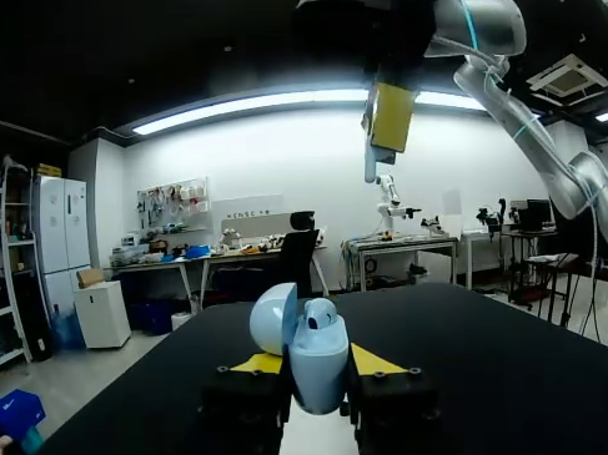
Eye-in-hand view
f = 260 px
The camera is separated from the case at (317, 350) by 0.3 feet.
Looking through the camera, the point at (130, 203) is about 10.7 feet away.
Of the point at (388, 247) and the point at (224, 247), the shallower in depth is the point at (388, 247).
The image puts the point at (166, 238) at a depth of 10.4 feet.
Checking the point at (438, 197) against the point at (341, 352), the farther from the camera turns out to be the point at (438, 197).
